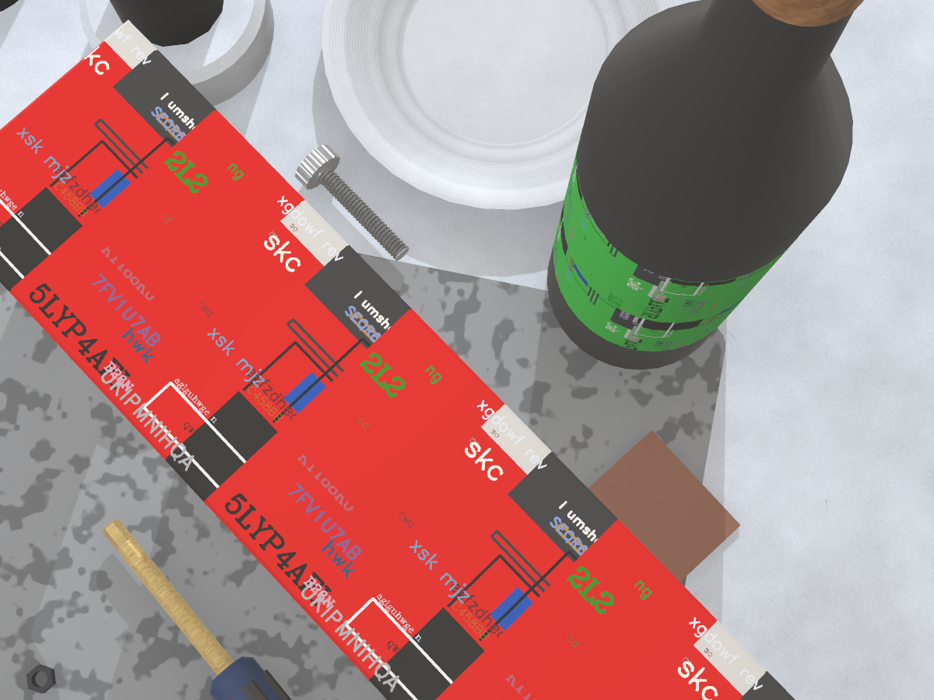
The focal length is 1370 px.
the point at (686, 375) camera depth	22.3 in
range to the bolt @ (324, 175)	22.4 in
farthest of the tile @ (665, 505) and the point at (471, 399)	the tile @ (665, 505)
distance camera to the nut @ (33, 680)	21.2 in
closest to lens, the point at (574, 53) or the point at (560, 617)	the point at (560, 617)
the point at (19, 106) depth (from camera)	23.1 in
